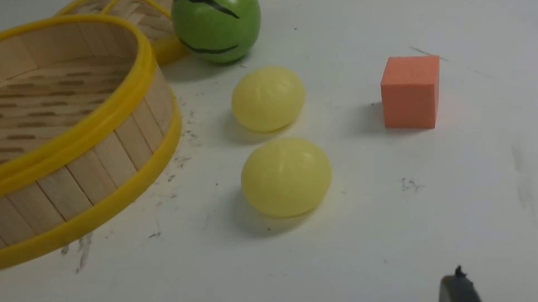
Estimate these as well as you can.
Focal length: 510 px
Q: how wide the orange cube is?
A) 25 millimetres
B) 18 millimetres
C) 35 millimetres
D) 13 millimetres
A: C
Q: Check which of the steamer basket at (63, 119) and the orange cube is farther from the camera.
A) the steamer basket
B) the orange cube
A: A
